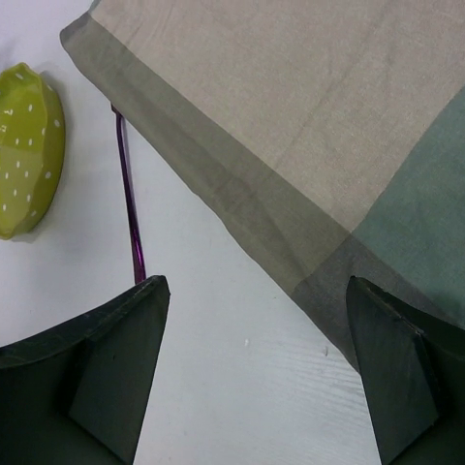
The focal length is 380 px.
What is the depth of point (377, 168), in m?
0.189
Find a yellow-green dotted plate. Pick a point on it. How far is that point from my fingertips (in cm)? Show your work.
Where the fingertips would meet: at (255, 284), depth ≈ 14.9 cm
Yellow-green dotted plate: at (18, 140), depth ≈ 42.8 cm
Ahead = object depth - fingertip depth = 42.8 - 14.9 = 27.9 cm
Right of the fingertips ≈ -26.8 cm
Down from the fingertips ≈ -12.3 cm
Straight-line distance = √(ahead² + right² + down²) = √(27.9² + (-26.8)² + (-12.3)²) = 40.6 cm
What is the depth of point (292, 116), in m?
0.221
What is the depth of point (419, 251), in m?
0.175
